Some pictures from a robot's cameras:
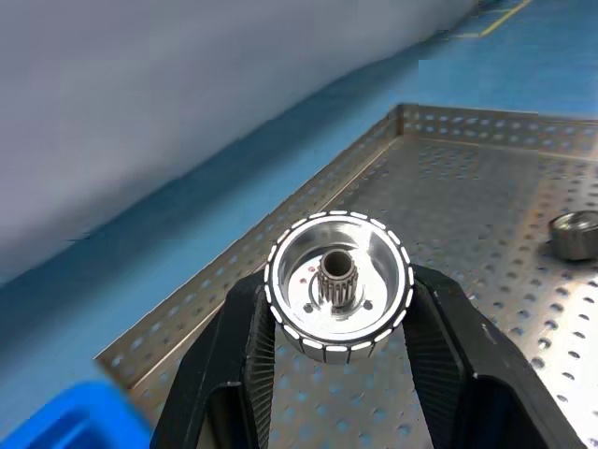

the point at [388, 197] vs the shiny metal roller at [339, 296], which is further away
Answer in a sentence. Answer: The point at [388, 197] is more distant.
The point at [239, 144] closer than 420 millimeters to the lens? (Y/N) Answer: N
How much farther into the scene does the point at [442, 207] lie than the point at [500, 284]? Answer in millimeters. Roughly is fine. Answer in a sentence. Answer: My estimate is 83 millimeters.
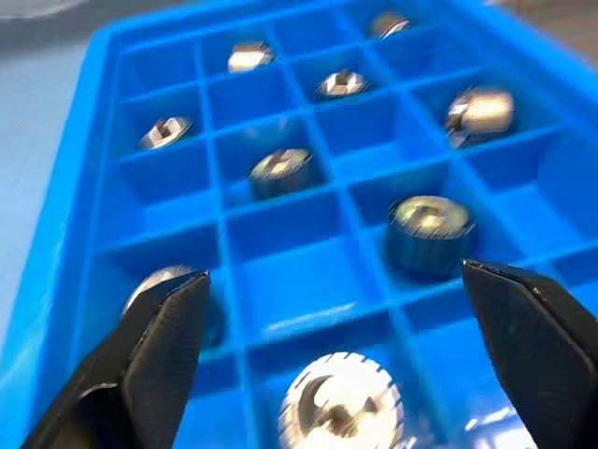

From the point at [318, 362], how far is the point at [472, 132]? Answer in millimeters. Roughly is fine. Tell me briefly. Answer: Estimated: 136 millimeters.
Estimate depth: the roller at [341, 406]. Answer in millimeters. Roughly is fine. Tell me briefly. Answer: About 114 millimeters from the camera.
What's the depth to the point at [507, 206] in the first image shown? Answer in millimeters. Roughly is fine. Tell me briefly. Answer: Roughly 345 millimeters from the viewpoint.
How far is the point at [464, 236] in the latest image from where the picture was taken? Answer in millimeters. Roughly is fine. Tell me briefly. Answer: 145 millimeters.
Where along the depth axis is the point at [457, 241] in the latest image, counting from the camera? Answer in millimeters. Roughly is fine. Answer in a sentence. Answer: It's about 144 millimeters away.
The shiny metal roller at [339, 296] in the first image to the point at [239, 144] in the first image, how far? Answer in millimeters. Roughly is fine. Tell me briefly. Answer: Straight line: 525 millimeters.
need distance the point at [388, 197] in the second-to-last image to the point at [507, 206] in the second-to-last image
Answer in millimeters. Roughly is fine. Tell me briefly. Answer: Roughly 113 millimeters.
